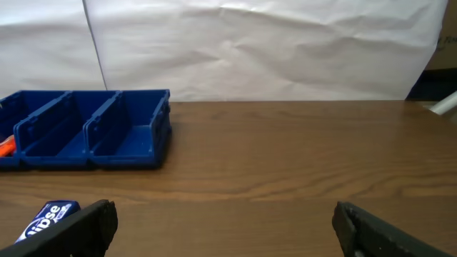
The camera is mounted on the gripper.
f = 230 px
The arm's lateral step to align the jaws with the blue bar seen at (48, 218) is 20.4 cm to the left.
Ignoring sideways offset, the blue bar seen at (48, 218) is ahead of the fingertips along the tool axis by 10.7 cm.
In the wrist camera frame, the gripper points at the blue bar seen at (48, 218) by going down.
